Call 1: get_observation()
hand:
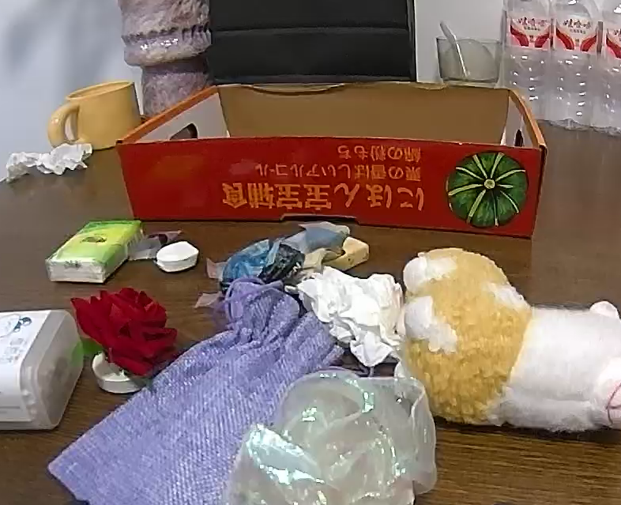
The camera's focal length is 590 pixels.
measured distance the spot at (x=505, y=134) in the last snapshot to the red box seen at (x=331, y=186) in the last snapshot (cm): 26.4
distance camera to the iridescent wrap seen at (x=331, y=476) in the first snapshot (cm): 16.9
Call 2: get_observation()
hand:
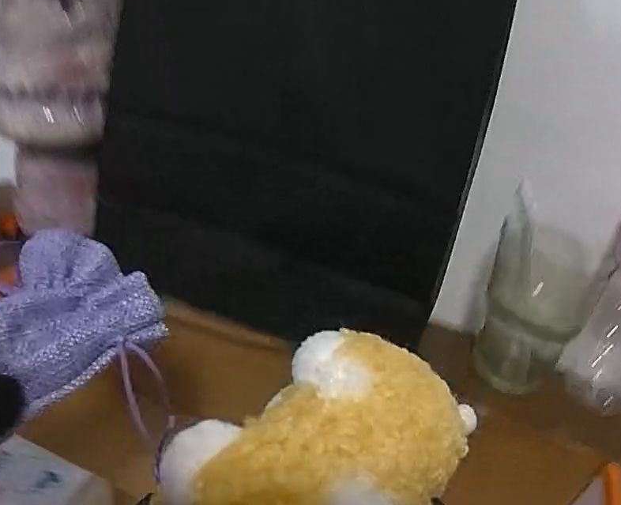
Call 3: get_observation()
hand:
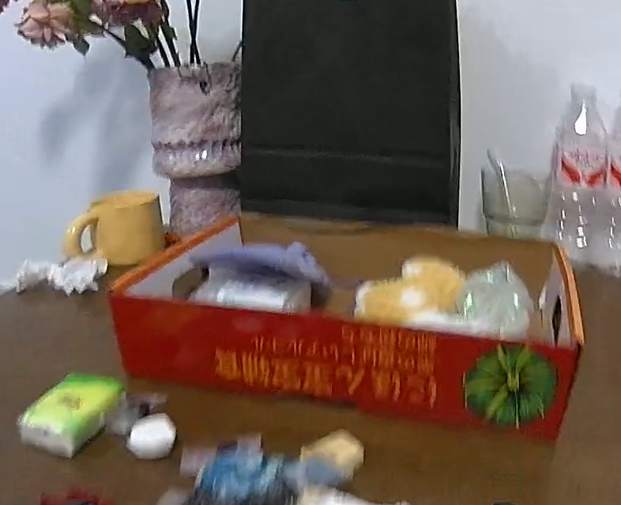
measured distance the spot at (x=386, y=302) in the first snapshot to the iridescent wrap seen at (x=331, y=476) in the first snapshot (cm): 13.4
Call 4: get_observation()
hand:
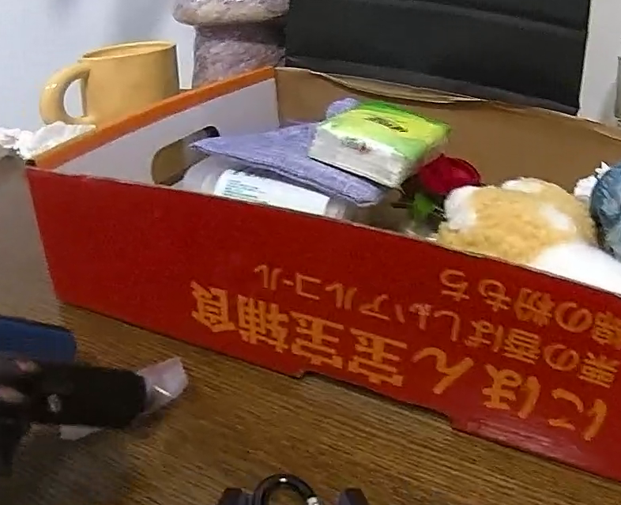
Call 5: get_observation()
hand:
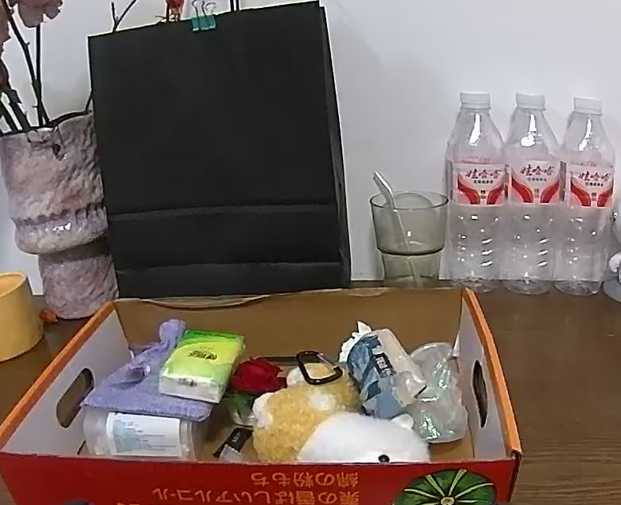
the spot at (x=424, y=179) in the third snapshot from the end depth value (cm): 63.7
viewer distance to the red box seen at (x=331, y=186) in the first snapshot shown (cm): 43.3
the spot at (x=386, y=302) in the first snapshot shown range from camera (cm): 29.2
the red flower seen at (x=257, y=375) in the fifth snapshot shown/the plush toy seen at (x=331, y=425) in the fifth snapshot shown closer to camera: plush toy
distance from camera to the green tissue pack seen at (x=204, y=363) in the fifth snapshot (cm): 41.1
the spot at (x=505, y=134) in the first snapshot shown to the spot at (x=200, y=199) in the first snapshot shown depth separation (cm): 13.5
